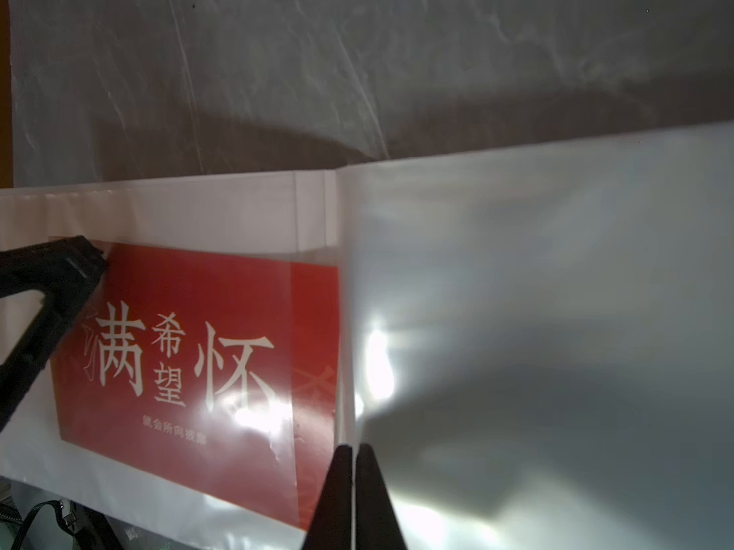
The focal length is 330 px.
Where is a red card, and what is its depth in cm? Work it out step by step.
Position in the image: (195, 362)
Edges: (182, 484), (209, 253)
Apparent size = √((209 − 182)² + (484 − 253)²) = 233 px
True size ≈ 9.2 cm
Distance = focal length × true size / apparent size = 330 × 9.2 / 233 = 13.0 cm
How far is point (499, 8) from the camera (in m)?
0.087
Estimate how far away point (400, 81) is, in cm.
10.3
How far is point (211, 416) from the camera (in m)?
0.125
